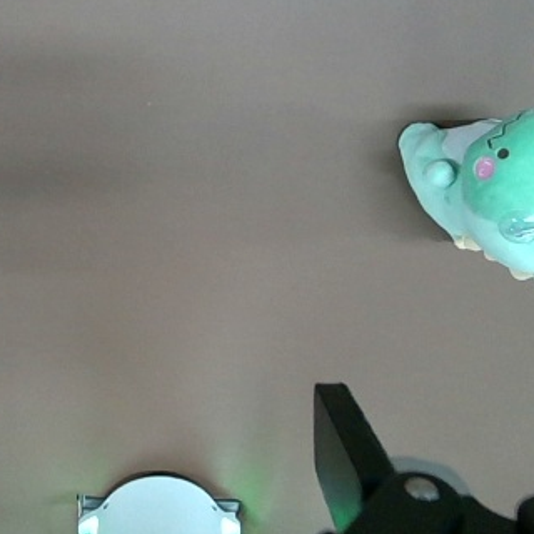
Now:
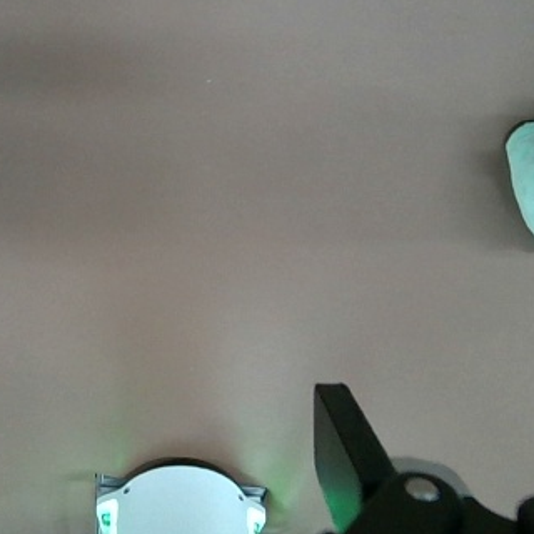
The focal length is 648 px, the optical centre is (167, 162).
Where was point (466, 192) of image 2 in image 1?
[374, 189]
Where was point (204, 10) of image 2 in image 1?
[140, 46]
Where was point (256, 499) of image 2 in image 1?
[230, 514]
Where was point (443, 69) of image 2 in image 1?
[336, 83]
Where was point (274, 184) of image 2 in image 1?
[212, 190]
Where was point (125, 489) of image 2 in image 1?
[105, 505]
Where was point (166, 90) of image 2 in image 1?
[115, 114]
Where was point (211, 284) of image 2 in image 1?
[167, 287]
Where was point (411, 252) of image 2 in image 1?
[337, 247]
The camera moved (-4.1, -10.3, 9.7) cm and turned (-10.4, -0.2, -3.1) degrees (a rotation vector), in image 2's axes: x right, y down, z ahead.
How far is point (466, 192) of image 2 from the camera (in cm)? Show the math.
Same point in image 1: (374, 189)
Lens distortion: small
Corrected for the turn = (374, 189) rotated by (10.4, 0.2, 3.1) degrees = (379, 82)
Shift in y = 82 − 192 = -110 px
Pixels from centre = 82 − 162 = -80 px
Depth = (focal length × move down − pixels from centre × move ahead) ÷ shift = (648 × (-10.3) − (-80) × 9.7) ÷ (-110) = (-6674.4 − (-776)) ÷ (-110) = -5898.4 ÷ (-110) = 53.6 cm
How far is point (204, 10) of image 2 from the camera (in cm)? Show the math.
Same point in image 1: (140, 46)
Lens distortion: small
Corrected for the turn = (140, 46) rotated by (10.4, 0.2, 3.1) degrees = (151, -82)
Shift in y = -82 − 10 = -92 px
Pixels from centre = -82 − 162 = -244 px
Depth = (focal length × move down − pixels from centre × move ahead) ÷ shift = (648 × (-10.3) − (-244) × 9.7) ÷ (-92) = (-6674.4 − (-2366.8)) ÷ (-92) = -4307.6 ÷ (-92) = 46.8 cm
